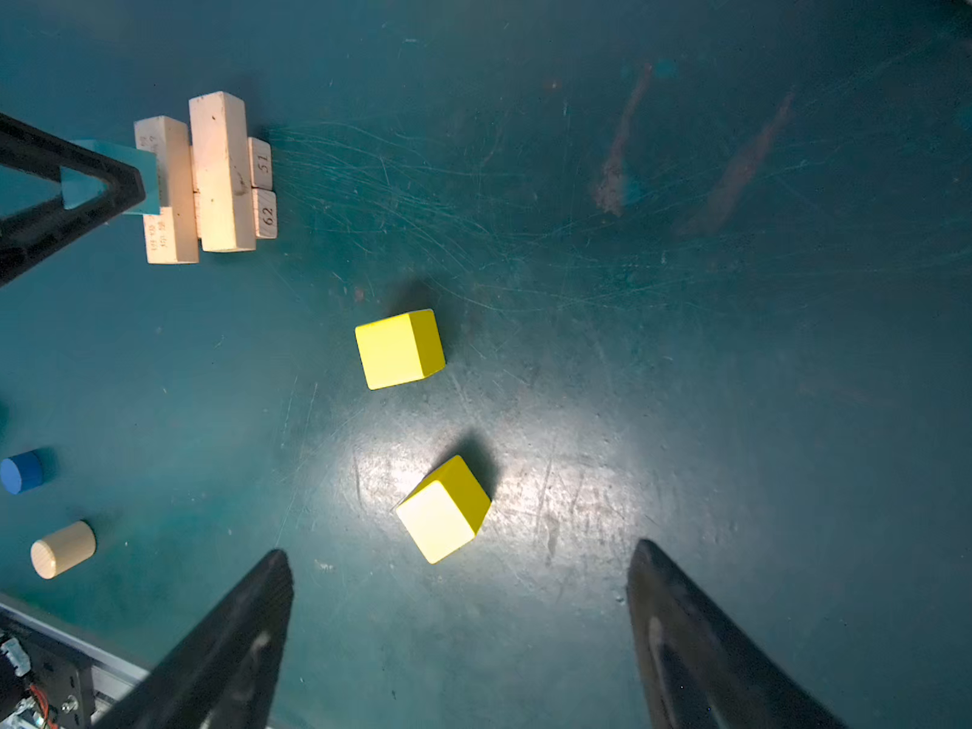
The distance separating the short blue cylinder located at (20, 472) from the fingertips is 44.2 centimetres.
The distance separating the short tan wooden cylinder located at (63, 548) from the fingertips is 39.7 centimetres.
